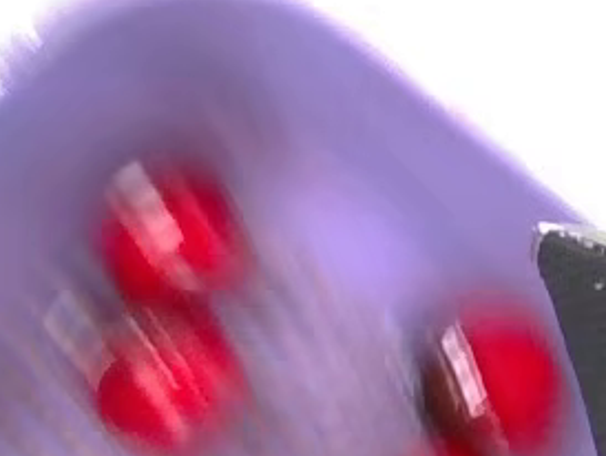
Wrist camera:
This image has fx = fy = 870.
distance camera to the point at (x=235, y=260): 7.9 inches
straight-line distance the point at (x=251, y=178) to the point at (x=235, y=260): 0.8 inches
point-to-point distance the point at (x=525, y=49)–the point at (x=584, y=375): 6.9 inches
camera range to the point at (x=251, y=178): 8.1 inches
